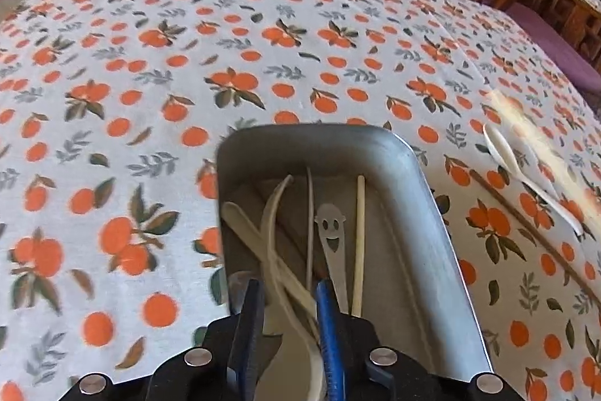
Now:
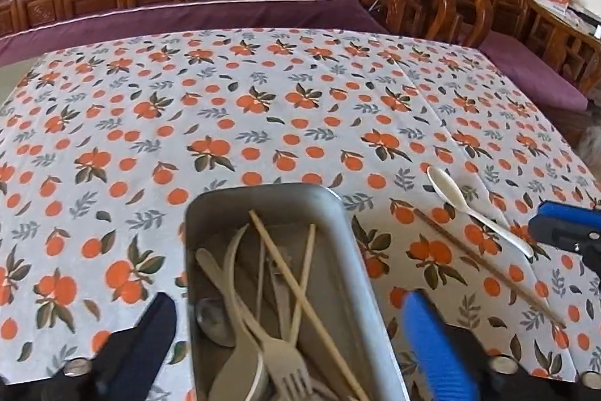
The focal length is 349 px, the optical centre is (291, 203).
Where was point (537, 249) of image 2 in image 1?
[584, 226]
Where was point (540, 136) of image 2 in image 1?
[575, 110]
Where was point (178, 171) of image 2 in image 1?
[195, 106]
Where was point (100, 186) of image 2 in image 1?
[96, 124]
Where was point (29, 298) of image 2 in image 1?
[3, 267]
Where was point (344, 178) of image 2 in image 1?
[393, 128]
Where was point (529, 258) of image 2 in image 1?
[578, 236]
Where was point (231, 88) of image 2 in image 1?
[255, 19]
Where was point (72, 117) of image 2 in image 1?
[65, 47]
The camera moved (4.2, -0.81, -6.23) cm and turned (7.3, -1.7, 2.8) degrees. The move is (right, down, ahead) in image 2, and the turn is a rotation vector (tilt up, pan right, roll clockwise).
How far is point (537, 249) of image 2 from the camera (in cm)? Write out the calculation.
In image 1: (584, 226)
Lens distortion: too large to triangulate
Depth by eye ≈ 32.4 cm
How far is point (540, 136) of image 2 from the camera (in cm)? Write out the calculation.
In image 1: (575, 110)
Lens distortion: too large to triangulate
Depth by eye ≈ 48.5 cm
